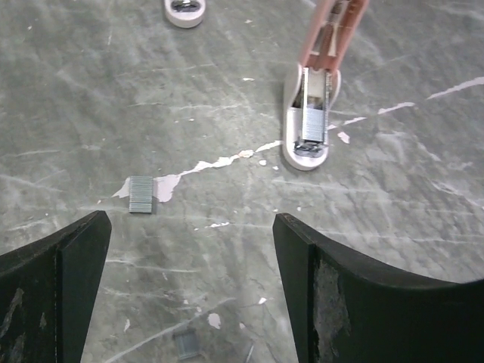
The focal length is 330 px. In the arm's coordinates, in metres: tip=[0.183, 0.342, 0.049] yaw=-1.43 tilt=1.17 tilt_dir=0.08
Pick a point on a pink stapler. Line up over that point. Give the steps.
Pink stapler: at (311, 83)
Where the gripper would land: (184, 233)
Error right in the image ≈ 0.076 m
Error up in the image ≈ 0.090 m
Image right, in the arm's axes = (cos(yaw), sin(yaw)) = (cos(-1.43), sin(-1.43)) = (0.140, -0.990)
Image up, in the arm's axes = (-sin(yaw), cos(yaw)) = (0.990, 0.140)
Move = error right · image right + error up · image up = 0.076 · (0.140, -0.990) + 0.090 · (0.990, 0.140) = (0.100, -0.063) m
Goal = tip + move = (0.183, 0.342) + (0.100, -0.063) = (0.283, 0.279) m
Distance to move = √(0.100² + (-0.063)²) = 0.118 m
Already lined up (within 0.02 m)? 0.118 ≥ 0.02, so no
